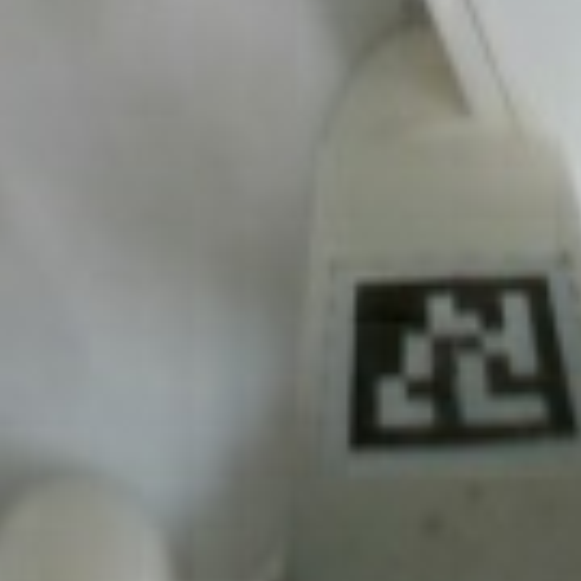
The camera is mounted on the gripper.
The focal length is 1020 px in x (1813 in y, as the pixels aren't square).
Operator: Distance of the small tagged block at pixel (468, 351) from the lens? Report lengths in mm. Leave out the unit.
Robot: 84
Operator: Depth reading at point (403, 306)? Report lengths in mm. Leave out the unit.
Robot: 88
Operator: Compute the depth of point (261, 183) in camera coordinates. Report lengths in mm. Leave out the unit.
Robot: 155
